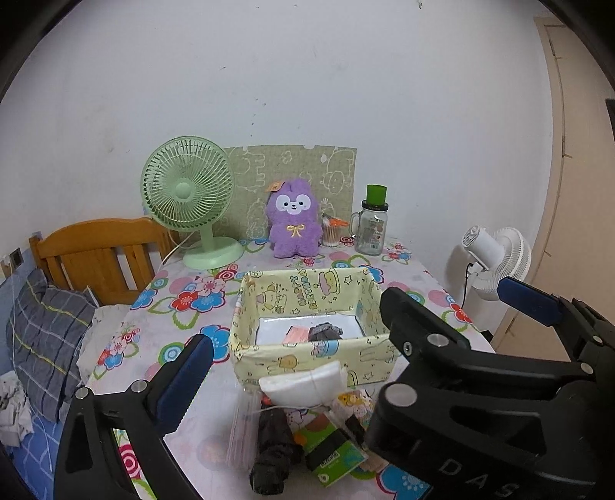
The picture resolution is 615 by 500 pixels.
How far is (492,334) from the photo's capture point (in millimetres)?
1178

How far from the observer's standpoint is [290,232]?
593 millimetres

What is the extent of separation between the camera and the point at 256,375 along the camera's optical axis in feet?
0.803

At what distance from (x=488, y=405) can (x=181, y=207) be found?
53.2cm

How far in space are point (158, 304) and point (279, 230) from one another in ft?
1.131

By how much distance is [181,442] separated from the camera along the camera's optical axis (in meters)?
0.197

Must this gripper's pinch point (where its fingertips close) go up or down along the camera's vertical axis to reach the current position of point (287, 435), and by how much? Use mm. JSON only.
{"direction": "down", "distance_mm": 136}

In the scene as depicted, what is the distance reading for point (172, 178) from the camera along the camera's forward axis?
401 millimetres

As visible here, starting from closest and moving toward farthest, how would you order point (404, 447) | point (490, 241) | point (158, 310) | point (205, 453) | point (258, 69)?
point (404, 447) → point (205, 453) → point (158, 310) → point (258, 69) → point (490, 241)

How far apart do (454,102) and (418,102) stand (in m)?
0.161

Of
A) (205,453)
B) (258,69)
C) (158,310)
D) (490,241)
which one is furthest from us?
(490,241)

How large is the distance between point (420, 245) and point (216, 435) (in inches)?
33.10

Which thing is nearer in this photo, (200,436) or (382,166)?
(200,436)

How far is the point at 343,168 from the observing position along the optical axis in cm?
65.7

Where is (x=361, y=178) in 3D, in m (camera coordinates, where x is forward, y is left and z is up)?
(0.677, -0.158, 0.277)

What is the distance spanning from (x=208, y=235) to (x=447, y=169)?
31.56 inches

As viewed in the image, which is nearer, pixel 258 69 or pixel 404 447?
pixel 404 447

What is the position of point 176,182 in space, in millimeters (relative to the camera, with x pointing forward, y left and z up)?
(404, 272, 177)

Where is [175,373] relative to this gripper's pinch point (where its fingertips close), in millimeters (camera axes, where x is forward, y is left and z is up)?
(-56, 51, -6)

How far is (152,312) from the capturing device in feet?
1.311

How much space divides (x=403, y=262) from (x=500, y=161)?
0.688 metres

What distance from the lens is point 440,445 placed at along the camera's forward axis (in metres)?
0.036

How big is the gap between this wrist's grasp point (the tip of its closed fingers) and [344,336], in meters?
0.255

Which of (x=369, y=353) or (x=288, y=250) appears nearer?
(x=369, y=353)

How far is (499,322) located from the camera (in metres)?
1.149

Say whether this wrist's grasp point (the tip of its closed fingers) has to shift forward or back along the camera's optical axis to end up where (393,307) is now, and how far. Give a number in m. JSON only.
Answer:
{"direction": "back", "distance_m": 0.031}

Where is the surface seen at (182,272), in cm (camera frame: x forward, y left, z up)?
(54.3, 32.5, -0.8)
